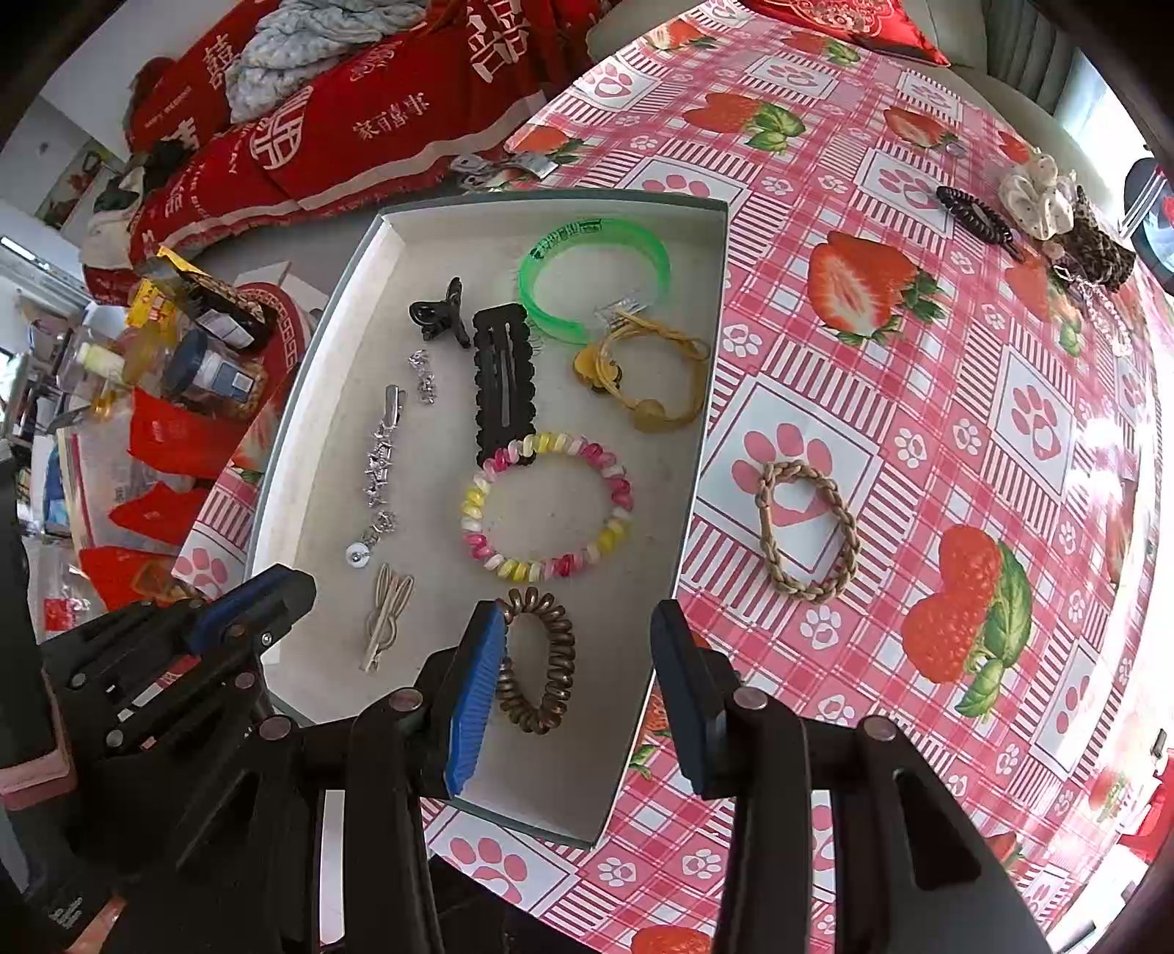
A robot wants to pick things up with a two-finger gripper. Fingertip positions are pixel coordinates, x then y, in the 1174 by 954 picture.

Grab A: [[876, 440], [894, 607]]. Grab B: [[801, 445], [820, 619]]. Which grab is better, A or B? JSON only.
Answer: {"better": "B", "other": "misses"}

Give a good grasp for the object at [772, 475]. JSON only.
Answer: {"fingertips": [[745, 544], [864, 516]]}

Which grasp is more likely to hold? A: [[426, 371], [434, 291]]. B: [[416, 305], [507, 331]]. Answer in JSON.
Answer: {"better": "A", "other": "blocked"}

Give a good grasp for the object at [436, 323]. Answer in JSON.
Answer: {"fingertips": [[400, 357], [501, 283]]}

